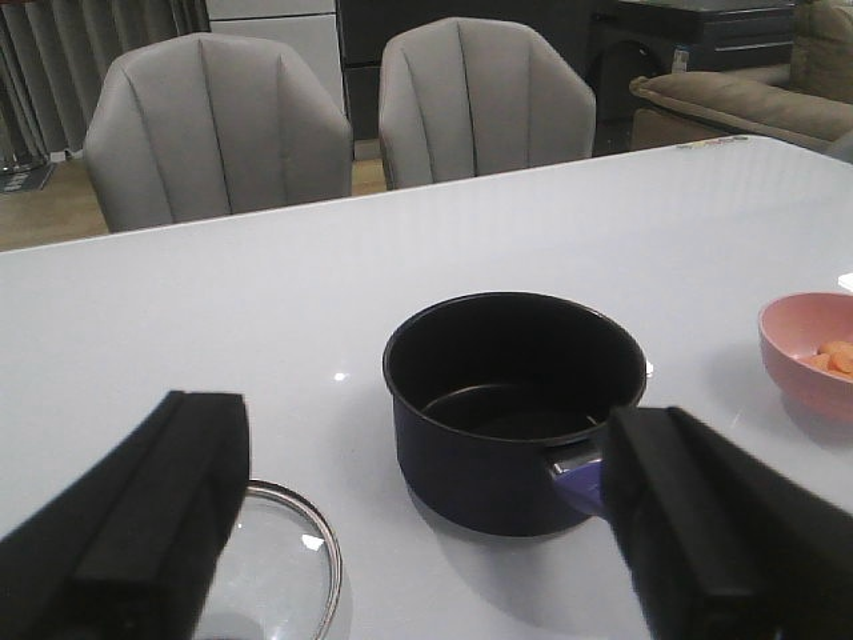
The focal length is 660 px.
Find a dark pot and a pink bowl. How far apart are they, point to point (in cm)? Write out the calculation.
Dark pot: at (508, 383), depth ≈ 52.8 cm
Pink bowl: at (801, 320), depth ≈ 54.0 cm
Difference in the image plane ≈ 24.4 cm
Depth difference = 54.0 − 52.8 = 1.2 cm
Total distance = √(difference in the image plane² + depth difference²) = √(24.4² + 1.2²) = 24.4 cm
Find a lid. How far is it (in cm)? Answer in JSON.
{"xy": [280, 570], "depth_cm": 40.2}
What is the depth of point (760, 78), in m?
1.881
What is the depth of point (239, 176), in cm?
128.2
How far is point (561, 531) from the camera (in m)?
0.415
